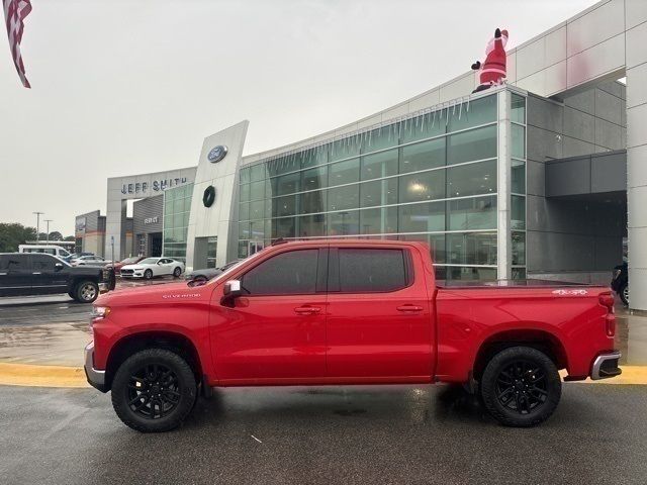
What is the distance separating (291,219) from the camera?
27125mm

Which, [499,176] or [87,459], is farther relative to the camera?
[499,176]

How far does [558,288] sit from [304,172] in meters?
22.2

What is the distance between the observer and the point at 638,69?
13.9 metres

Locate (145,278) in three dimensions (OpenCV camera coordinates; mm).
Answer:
(-11067, 2226, 30656)

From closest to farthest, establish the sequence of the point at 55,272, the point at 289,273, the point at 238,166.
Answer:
the point at 289,273 < the point at 55,272 < the point at 238,166

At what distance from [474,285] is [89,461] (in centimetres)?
386

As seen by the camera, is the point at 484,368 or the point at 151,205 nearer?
the point at 484,368

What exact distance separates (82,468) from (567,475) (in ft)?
12.2

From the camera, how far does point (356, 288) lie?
4746mm

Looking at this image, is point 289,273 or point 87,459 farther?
point 289,273

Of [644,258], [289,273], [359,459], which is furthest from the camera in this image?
[644,258]

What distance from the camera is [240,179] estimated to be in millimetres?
32438

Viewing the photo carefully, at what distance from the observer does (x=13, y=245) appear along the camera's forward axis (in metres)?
79.6

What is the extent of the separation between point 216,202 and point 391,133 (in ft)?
47.9

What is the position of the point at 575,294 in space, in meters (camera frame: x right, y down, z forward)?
(2.42, 0.50, 4.75)

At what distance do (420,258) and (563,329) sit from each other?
1492mm

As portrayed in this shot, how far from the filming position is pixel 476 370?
4.98 metres

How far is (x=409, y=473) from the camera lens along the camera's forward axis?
3.73 meters

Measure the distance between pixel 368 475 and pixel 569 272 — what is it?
16.1 meters

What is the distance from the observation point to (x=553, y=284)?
5008 mm

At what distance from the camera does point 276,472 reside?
148 inches

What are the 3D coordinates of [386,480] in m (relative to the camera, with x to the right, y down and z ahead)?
(0.46, 1.74, 3.61)
